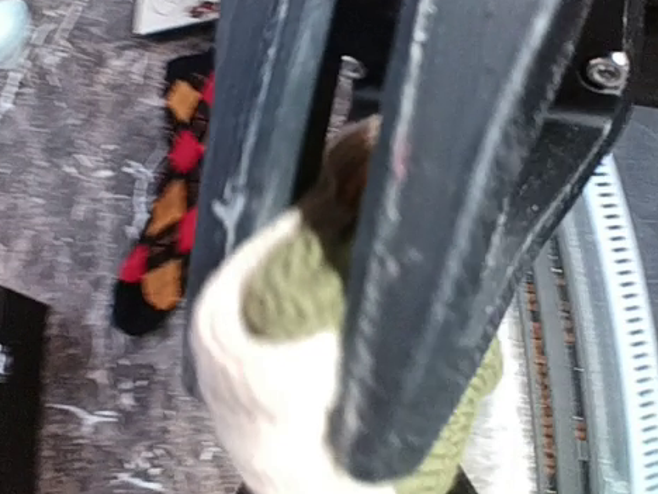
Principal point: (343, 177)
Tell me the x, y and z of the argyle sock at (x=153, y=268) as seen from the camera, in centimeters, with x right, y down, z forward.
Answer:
(-16.5, 7.8, 39.2)
